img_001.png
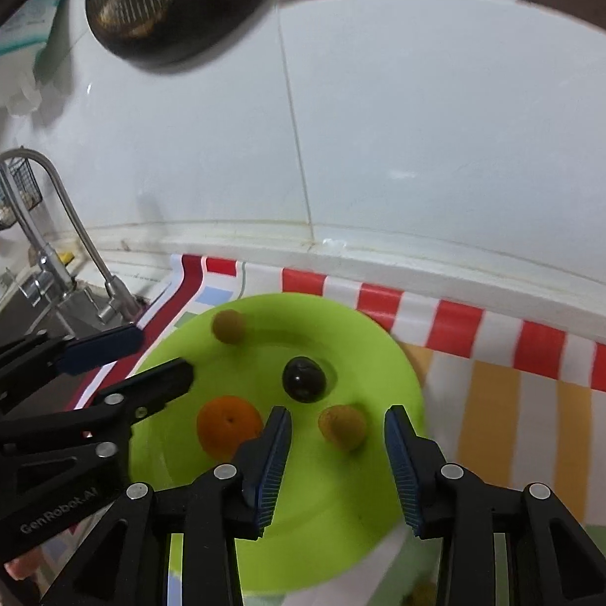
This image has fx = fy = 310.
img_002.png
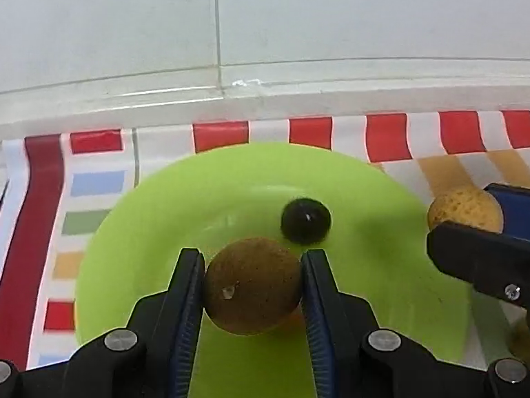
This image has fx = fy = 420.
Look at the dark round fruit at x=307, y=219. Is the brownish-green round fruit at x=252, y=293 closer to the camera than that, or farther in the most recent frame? closer
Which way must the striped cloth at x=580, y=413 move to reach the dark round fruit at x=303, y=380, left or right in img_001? left
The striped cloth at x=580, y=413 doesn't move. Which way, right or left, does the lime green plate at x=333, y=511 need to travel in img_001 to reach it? right
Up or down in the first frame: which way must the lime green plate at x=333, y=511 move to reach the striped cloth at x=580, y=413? up
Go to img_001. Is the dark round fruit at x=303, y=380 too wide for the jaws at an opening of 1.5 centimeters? yes
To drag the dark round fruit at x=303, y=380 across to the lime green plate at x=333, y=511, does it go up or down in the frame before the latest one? down
